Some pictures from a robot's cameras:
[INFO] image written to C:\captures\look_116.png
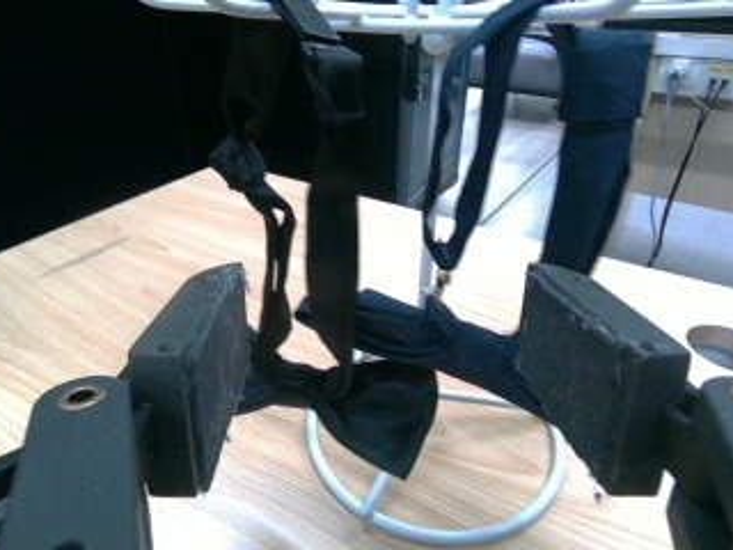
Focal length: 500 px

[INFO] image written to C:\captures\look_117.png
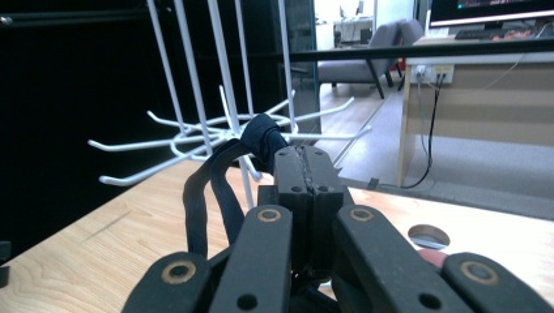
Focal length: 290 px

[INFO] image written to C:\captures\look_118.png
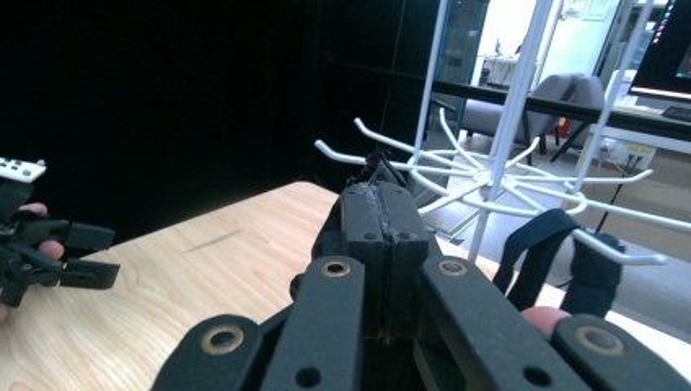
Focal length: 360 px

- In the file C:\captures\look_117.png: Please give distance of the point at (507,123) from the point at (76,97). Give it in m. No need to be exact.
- Straight line: 1.7 m.
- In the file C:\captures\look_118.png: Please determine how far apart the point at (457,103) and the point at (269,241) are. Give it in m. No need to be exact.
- Best guess: 1.4 m.
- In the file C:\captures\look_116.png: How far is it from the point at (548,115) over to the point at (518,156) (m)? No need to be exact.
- Just about 0.9 m.
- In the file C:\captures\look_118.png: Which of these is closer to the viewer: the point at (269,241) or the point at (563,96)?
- The nearer one is the point at (269,241).
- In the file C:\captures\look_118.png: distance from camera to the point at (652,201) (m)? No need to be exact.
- It's about 1.2 m away.
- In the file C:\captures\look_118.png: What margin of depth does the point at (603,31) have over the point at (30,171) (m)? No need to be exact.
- Around 3.4 m deeper.
